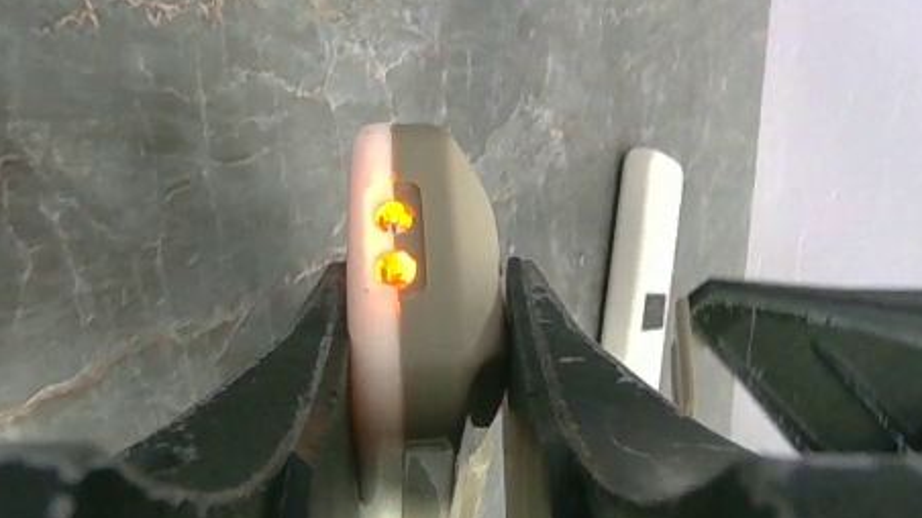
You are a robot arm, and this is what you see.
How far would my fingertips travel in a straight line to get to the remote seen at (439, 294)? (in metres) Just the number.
0.036
